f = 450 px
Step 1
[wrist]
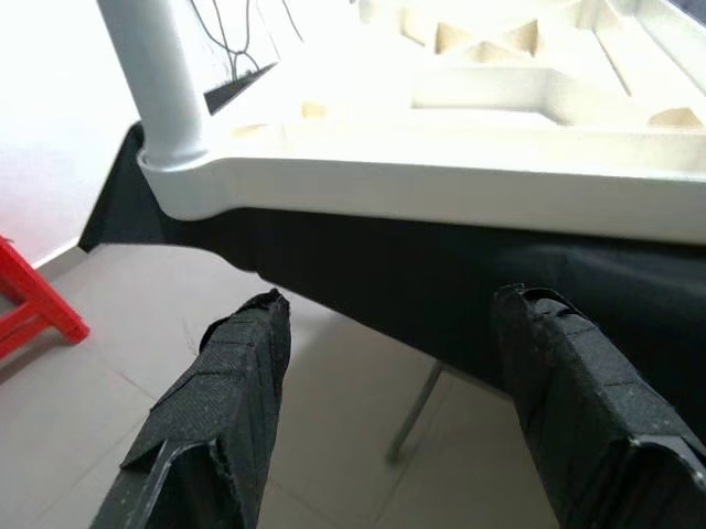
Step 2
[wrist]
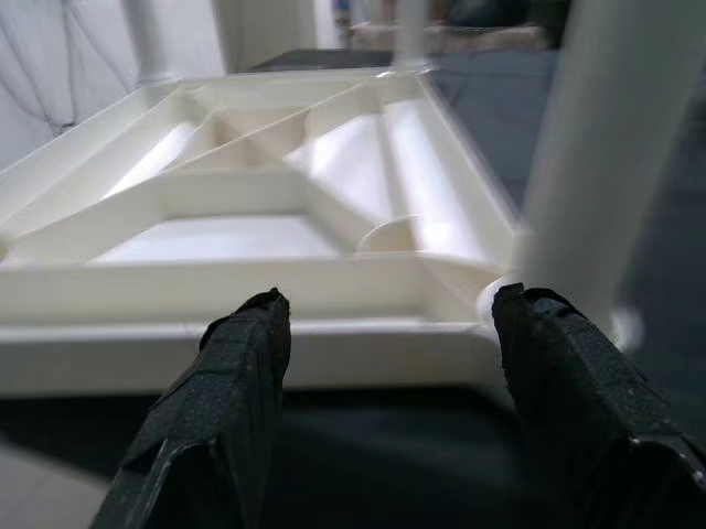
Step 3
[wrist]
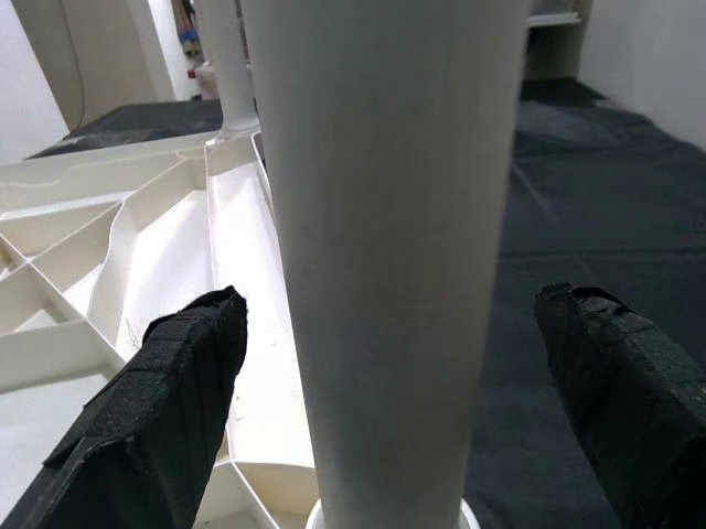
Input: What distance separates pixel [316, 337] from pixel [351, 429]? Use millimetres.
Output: 22mm
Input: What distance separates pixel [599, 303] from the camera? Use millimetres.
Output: 87mm
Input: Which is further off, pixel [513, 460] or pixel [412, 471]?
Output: pixel [513, 460]
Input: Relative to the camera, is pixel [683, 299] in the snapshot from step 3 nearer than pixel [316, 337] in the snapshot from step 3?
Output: no
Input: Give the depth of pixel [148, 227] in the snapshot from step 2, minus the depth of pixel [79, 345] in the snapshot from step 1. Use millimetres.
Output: -889mm
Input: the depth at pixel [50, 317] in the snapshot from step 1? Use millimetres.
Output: 1092mm
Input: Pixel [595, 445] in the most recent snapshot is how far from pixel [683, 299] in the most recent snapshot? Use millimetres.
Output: 256mm
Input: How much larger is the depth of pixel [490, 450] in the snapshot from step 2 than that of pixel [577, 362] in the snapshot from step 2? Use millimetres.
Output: 81mm
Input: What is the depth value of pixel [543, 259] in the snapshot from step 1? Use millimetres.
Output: 198mm
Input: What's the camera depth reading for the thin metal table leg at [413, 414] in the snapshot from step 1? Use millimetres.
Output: 856mm
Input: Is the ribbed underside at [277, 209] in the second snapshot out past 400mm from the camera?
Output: no
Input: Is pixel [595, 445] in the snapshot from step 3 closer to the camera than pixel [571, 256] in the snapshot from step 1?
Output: yes
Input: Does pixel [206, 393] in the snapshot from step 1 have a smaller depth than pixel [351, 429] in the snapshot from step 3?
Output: yes
